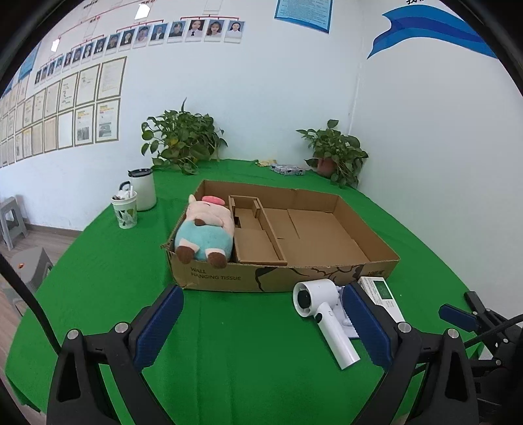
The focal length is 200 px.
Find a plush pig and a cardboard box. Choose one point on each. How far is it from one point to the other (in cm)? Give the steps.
Plush pig: pixel (204, 236), depth ≈ 31.8 cm
Cardboard box: pixel (293, 236), depth ≈ 53.6 cm
Offset across the image ≈ 17.7 cm
Depth offset = 53.6 − 31.8 = 21.8 cm
Total distance = √(offset across the image² + depth offset²) = √(17.7² + 21.8²) = 28.1 cm
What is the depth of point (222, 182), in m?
0.609
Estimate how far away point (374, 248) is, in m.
0.455
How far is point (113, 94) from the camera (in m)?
0.887
